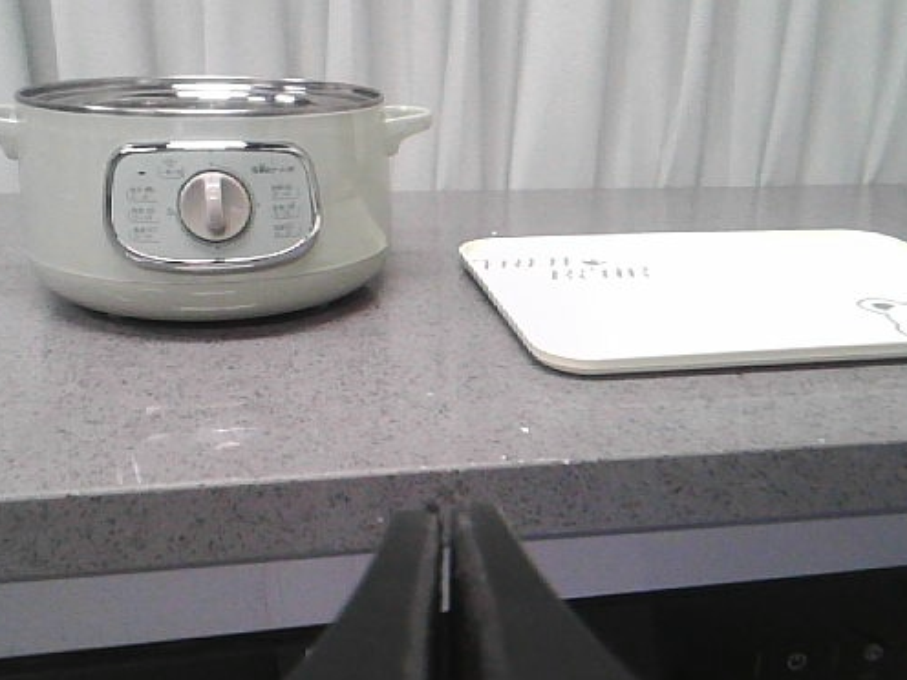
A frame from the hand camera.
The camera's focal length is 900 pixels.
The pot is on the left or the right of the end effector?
left
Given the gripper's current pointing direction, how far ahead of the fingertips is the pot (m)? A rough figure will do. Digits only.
0.40
